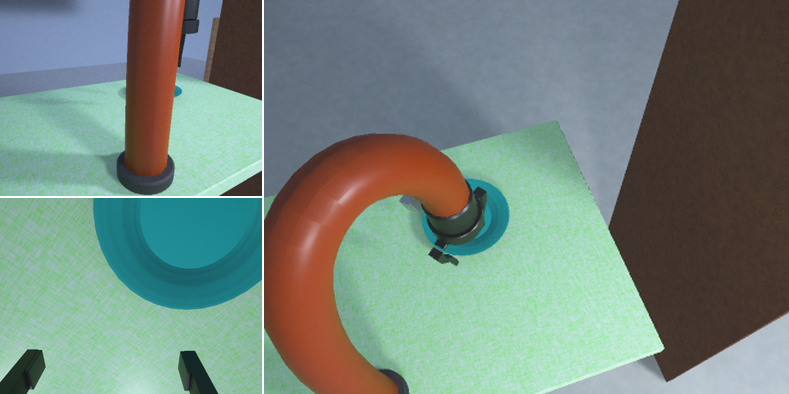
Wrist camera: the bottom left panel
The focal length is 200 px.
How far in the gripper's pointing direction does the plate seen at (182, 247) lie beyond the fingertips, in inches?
~4.0 in

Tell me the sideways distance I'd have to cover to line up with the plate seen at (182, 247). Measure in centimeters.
right: 5.8 cm

